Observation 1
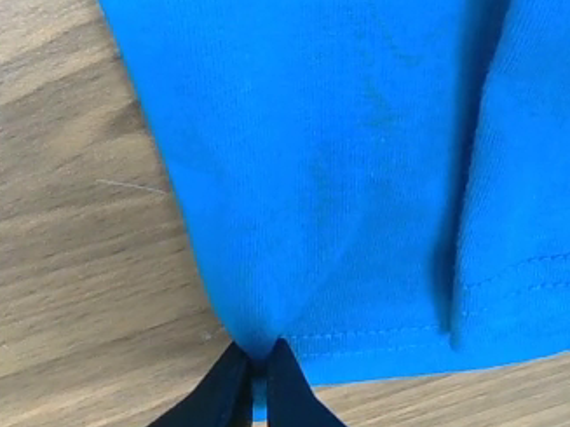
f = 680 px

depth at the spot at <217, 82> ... 11.0cm
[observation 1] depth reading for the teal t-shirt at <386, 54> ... 11.3cm
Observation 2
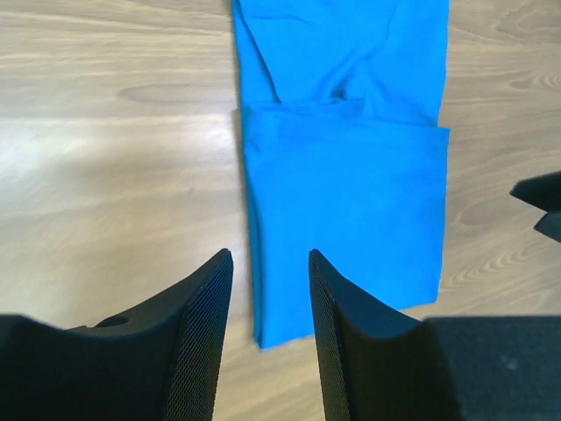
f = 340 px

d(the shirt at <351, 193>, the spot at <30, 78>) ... 23.8cm
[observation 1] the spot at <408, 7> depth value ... 10.9cm
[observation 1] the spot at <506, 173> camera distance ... 12.9cm
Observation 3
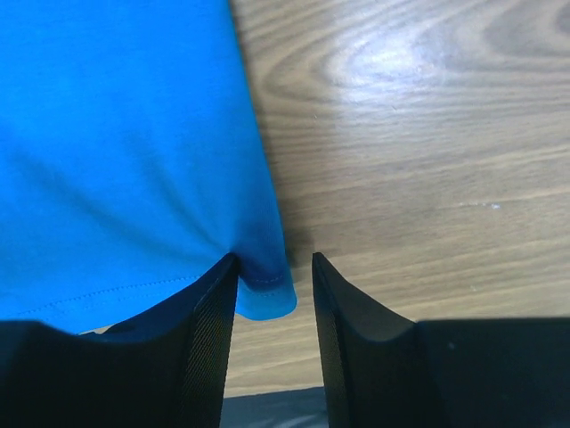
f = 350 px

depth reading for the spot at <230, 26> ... 10.1cm
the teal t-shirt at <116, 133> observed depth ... 12.2cm
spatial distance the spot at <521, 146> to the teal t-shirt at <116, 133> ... 14.5cm
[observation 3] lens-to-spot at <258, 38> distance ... 10.3cm
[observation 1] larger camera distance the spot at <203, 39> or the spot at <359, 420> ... the spot at <359, 420>
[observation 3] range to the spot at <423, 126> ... 12.2cm
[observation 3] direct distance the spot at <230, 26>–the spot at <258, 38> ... 0.9cm
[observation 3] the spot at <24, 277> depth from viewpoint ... 15.8cm
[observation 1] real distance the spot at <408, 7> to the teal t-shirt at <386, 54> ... 0.8cm
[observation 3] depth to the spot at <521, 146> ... 12.7cm
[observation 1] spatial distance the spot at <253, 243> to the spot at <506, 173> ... 4.9cm
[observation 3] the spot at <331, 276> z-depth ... 11.6cm
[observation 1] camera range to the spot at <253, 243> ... 12.9cm
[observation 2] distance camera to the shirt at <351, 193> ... 30.0cm
